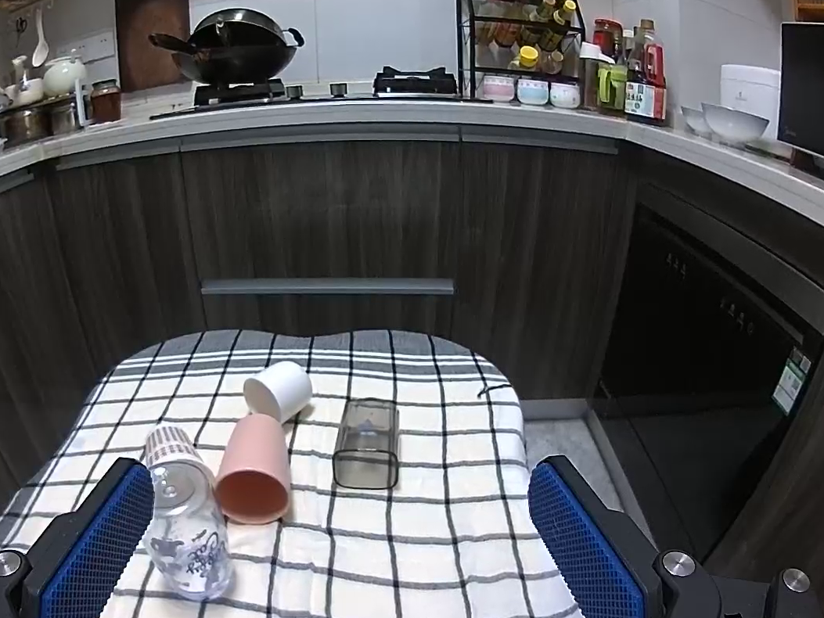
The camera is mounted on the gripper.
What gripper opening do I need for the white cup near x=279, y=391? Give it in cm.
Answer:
8.3
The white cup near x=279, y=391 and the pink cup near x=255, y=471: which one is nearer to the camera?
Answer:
pink cup
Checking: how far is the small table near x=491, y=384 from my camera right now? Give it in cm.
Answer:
63.0
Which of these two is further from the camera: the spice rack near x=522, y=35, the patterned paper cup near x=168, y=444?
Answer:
spice rack
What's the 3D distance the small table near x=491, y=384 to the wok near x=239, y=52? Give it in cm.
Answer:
91.9
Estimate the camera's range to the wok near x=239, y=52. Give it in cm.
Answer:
98.6
